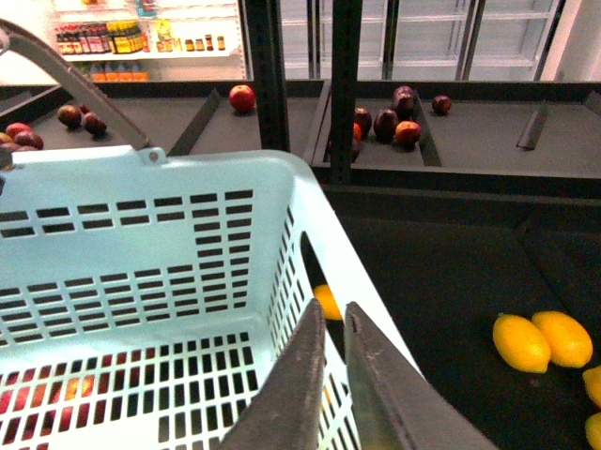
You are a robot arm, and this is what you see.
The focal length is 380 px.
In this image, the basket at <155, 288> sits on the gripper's left.
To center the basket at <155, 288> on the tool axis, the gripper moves 15.1 centimeters to the left and 16.3 centimeters down.
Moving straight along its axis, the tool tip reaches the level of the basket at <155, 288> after 21.1 centimeters.
